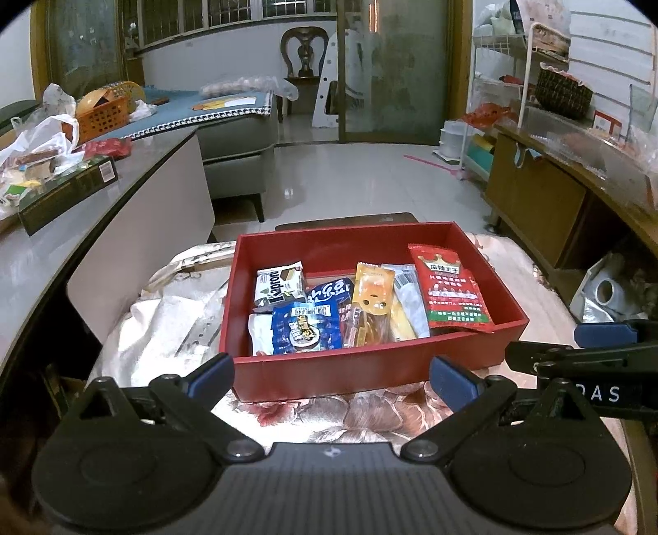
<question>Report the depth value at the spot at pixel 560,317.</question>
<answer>roughly 34.1 cm</answer>
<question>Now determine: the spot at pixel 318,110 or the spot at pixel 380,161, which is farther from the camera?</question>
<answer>the spot at pixel 318,110</answer>
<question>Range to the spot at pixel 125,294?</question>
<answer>roughly 37.0 cm</answer>
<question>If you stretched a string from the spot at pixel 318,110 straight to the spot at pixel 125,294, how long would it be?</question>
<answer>roughly 215.8 cm</answer>
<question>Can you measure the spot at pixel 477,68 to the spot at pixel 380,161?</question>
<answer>roughly 72.9 cm</answer>
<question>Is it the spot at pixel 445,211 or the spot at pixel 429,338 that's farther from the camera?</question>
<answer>the spot at pixel 445,211</answer>
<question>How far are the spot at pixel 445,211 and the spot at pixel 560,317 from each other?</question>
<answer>roughly 85.3 cm</answer>
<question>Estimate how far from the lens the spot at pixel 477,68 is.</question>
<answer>roughly 103.1 cm</answer>
